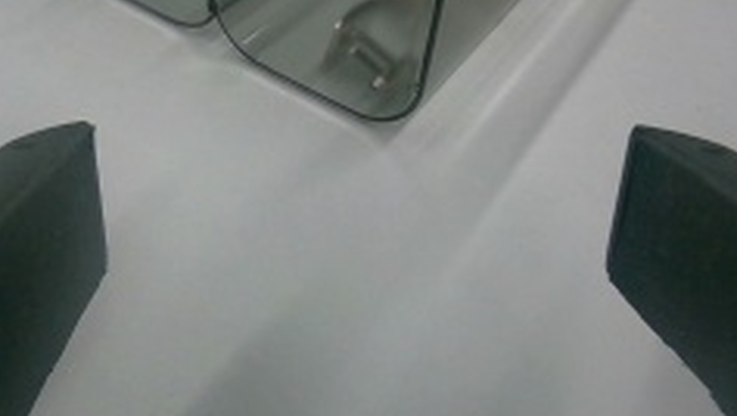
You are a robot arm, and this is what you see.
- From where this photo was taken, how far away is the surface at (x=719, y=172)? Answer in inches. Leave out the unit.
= 3.0
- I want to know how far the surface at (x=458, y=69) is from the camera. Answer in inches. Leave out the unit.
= 7.2
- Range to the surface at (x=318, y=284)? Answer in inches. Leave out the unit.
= 5.4
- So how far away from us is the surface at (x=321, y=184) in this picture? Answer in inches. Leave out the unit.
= 6.1
